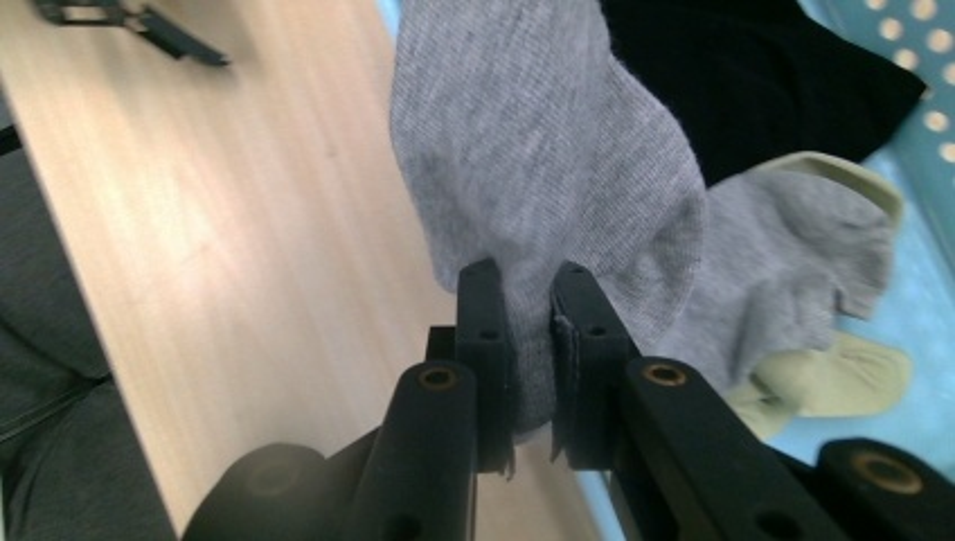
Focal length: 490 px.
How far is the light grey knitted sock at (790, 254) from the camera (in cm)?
21.0
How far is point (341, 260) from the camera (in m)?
0.248
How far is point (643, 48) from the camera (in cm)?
23.0
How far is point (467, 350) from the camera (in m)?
0.077
